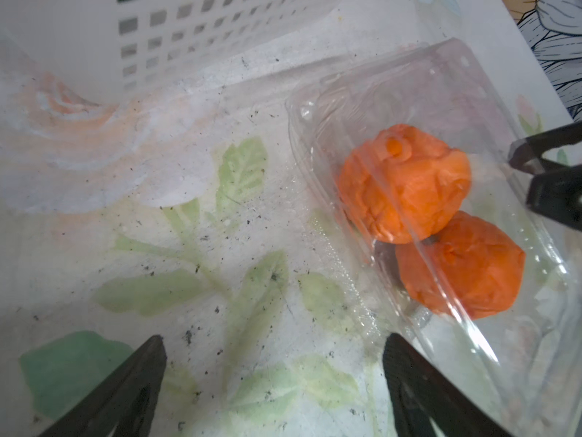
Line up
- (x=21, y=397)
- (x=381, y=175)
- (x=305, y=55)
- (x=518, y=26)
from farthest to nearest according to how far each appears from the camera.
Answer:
(x=518, y=26) → (x=305, y=55) → (x=381, y=175) → (x=21, y=397)

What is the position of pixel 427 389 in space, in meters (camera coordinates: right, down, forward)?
(0.039, 0.046, 0.074)

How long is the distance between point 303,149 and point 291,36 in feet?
0.279

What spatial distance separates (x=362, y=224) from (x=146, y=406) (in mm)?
132

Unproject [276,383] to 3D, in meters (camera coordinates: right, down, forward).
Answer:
(-0.008, 0.080, 0.129)

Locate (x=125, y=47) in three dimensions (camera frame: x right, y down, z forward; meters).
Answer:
(-0.062, -0.060, 0.086)

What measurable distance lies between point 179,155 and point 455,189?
0.158 meters

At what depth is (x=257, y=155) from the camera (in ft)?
0.490

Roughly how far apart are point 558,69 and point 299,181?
1.741 feet

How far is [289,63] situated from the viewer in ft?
0.567

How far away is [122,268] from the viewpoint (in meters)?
0.111

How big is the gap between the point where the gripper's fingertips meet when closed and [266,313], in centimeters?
3.8

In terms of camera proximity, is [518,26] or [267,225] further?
[518,26]

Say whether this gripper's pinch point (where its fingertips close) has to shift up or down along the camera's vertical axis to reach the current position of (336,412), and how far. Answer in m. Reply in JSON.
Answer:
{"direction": "down", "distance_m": 0.052}

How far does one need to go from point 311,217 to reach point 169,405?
114 millimetres

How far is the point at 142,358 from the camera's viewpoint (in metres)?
0.079

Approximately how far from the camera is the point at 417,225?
14.4 centimetres

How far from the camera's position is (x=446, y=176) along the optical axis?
14.2 cm

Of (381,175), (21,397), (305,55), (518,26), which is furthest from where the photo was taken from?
(518,26)

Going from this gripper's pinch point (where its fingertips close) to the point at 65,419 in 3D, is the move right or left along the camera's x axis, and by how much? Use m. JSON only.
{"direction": "left", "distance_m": 0.050}

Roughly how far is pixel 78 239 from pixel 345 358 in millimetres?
150

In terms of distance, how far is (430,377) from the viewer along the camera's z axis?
75mm

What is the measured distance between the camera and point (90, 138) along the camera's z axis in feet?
0.376

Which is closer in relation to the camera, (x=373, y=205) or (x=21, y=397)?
(x=21, y=397)

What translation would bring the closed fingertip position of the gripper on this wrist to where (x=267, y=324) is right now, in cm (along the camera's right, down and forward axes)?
(-0.8, 0.5, 3.6)

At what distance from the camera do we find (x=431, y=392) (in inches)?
2.85
